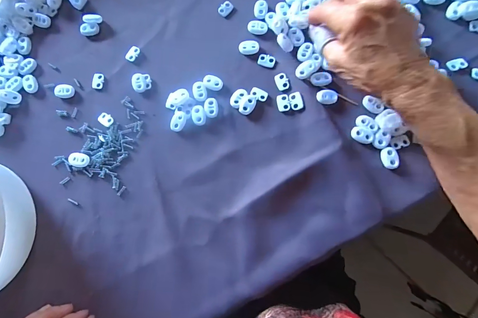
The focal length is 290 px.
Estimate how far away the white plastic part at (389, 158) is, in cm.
29.5
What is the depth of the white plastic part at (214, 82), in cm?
32.0
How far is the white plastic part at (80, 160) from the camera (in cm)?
31.5
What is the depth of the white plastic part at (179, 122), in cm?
31.6
